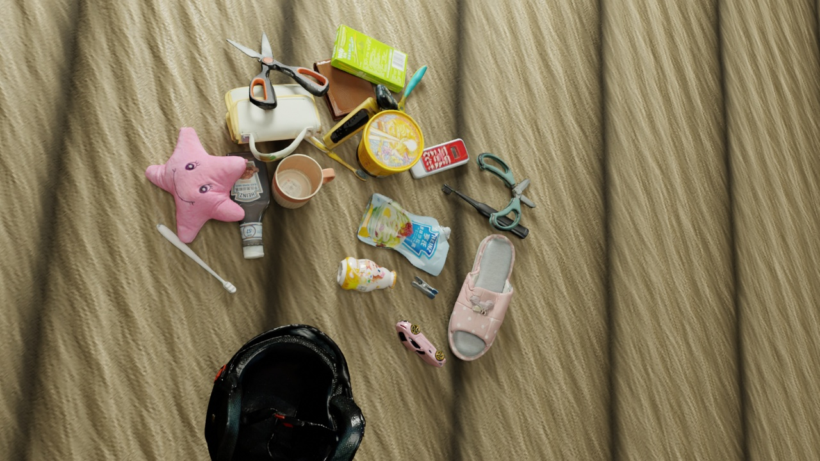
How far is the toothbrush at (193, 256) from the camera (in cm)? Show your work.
Opposite edges: (157, 224), (235, 292)
Real span across the line of sight ≈ 18.4 cm
Apparent span = √((235 − 157)² + (292 − 224)²) = 103 px
Focal length ≈ 590 px
Depth = focal length × real span / apparent span = 590 × 18.4 / 103 = 105.4 cm
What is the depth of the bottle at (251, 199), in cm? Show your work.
Opposite edges: (247, 152), (253, 258)
Real span across the line of sight ≈ 19.6 cm
Apparent span = √((253 − 247)² + (258 − 152)²) = 106 px
Depth = focal length × real span / apparent span = 590 × 19.6 / 106 = 109.1 cm
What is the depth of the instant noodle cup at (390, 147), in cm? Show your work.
Opposite edges: (357, 147), (424, 146)
Real span across the line of sight ≈ 13.1 cm
Apparent span = √((424 − 357)² + (147 − 146)²) = 67 px
Depth = focal length × real span / apparent span = 590 × 13.1 / 67 = 115.4 cm
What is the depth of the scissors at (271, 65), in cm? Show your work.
Opposite edges: (250, 101), (328, 80)
Real span across the line of sight ≈ 15.1 cm
Apparent span = √((328 − 250)² + (101 − 80)²) = 81 px
Depth = focal length × real span / apparent span = 590 × 15.1 / 81 = 110.0 cm
